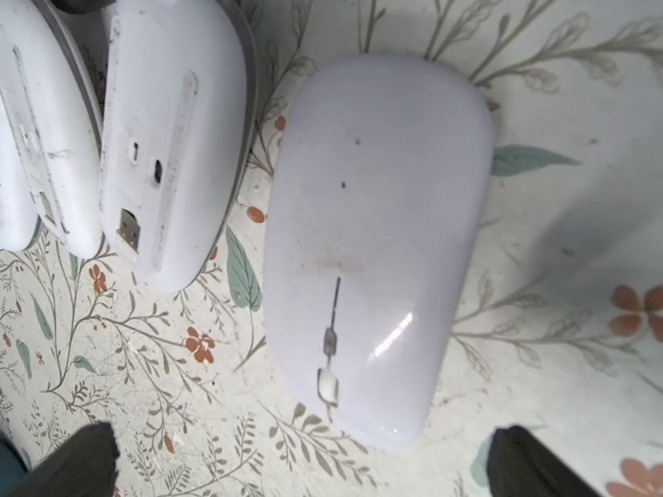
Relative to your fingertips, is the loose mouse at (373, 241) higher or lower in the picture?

In the picture, the loose mouse at (373, 241) appears higher than the fingertips.

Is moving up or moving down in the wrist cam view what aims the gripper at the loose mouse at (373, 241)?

Shift up.

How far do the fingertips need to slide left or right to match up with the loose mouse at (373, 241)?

It comes to 1.6 centimetres right.

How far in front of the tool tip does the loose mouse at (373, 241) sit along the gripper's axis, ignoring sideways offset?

2.9 centimetres from the fingertips.

